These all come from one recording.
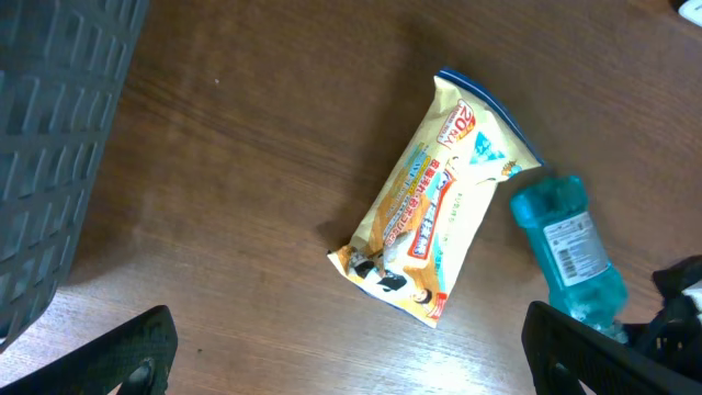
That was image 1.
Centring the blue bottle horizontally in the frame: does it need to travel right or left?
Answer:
left
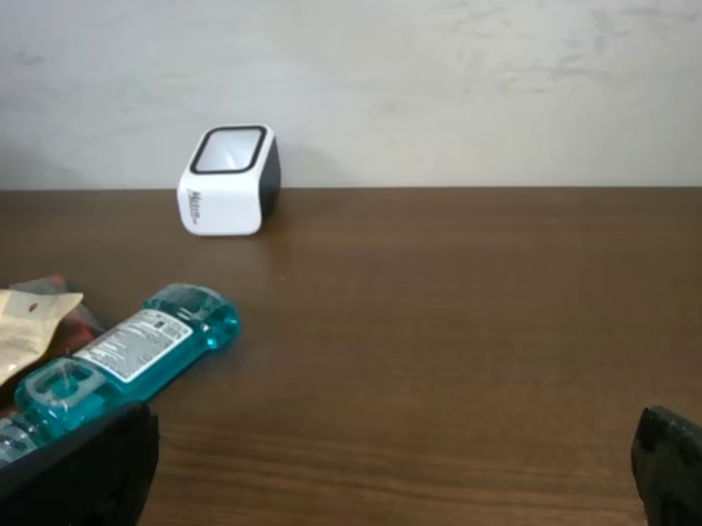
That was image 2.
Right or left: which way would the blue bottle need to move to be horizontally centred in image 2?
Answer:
right
